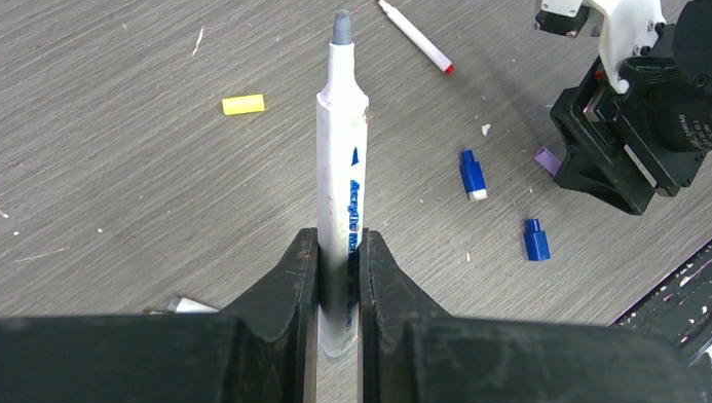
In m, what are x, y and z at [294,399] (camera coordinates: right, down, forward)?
(-0.011, 0.034, 0.077)

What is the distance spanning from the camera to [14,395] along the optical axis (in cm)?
3.0

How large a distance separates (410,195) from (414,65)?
4.25 inches

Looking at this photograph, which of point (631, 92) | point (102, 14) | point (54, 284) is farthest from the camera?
point (102, 14)

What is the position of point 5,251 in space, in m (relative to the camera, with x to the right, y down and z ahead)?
(-0.244, 0.035, 0.299)

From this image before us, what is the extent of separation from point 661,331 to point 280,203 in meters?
0.332

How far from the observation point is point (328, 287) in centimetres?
12.4

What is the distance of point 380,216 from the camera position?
347mm

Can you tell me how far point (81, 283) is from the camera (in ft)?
1.003

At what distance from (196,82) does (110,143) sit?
0.254 ft

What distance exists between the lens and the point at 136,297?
0.311 meters

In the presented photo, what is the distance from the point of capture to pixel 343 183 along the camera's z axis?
0.107 metres

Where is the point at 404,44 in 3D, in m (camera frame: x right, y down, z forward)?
(0.040, -0.129, 0.364)

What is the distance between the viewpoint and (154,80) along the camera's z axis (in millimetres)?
327

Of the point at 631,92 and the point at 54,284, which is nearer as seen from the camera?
the point at 631,92

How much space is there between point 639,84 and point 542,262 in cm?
16.2

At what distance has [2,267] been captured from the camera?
0.298 meters

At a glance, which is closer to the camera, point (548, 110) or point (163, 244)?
point (163, 244)

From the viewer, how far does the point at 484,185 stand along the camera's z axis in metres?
0.352

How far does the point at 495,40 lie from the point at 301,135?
186 millimetres

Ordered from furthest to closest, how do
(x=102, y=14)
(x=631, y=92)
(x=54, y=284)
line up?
(x=102, y=14) > (x=54, y=284) > (x=631, y=92)

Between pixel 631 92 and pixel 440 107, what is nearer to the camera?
pixel 631 92

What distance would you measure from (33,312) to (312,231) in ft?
0.896
